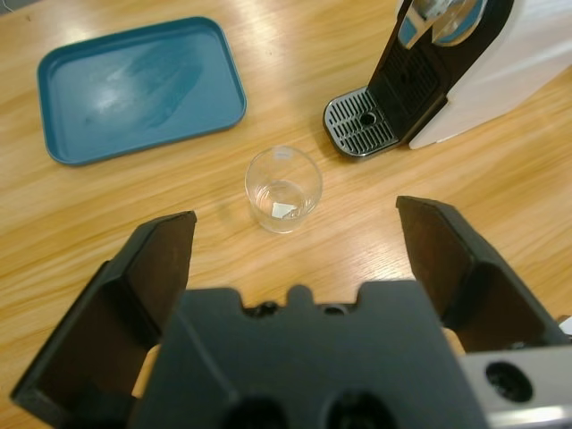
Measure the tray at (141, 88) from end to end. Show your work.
True size ≈ 23.9 cm
Endpoints: (42, 112), (234, 65)
Size in the image = √((234 - 42)² + (112 - 65)²) = 198 px
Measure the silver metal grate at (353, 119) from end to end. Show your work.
True size ≈ 8.2 cm
Endpoints: (342, 96), (371, 154)
Size in the image = √((371 - 342)² + (154 - 96)²) = 65 px
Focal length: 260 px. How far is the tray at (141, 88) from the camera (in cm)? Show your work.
Distance = focal length · true size / size in the image = 260 · 23.9 / 198 = 31.4 cm
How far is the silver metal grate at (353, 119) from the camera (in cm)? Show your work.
Distance = focal length · true size / size in the image = 260 · 8.2 / 65 = 32.8 cm
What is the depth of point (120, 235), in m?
0.298
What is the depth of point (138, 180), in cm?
31.2
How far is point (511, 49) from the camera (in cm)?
19.2
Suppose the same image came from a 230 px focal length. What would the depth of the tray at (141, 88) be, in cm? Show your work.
Distance = focal length · true size / size in the image = 230 · 23.9 / 198 = 27.8 cm
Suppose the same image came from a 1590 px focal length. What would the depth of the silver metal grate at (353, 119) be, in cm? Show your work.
Distance = focal length · true size / size in the image = 1590 · 8.2 / 65 = 200.6 cm
